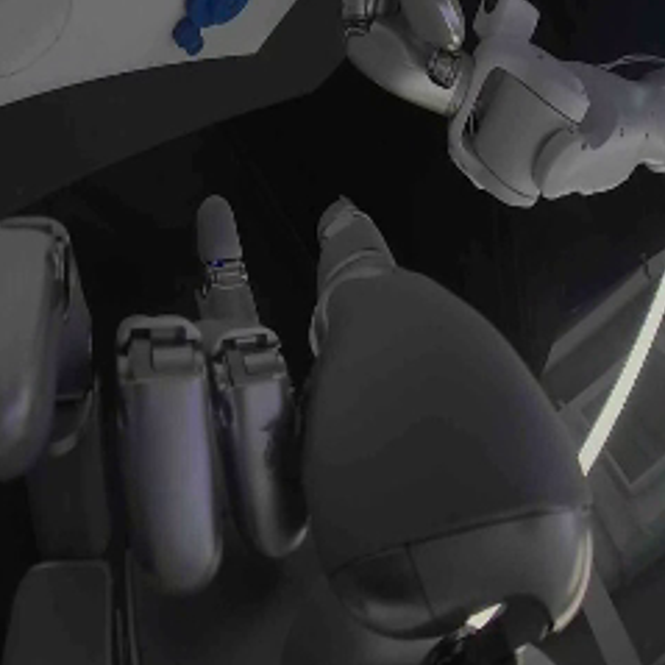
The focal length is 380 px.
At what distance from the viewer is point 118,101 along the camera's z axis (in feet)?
0.843

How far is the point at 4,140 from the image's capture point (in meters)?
0.176

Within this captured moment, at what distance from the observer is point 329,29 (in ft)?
1.619

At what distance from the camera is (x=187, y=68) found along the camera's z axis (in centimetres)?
30.3

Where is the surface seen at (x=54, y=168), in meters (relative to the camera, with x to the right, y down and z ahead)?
(-0.241, -0.109, 0.254)

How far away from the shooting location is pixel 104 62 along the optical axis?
0.200 meters

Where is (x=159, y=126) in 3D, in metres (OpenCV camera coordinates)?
(-0.192, -0.181, 0.360)

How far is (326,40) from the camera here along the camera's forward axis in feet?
1.753

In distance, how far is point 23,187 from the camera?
234 millimetres

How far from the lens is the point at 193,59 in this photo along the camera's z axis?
297 mm

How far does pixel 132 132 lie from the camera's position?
321 millimetres
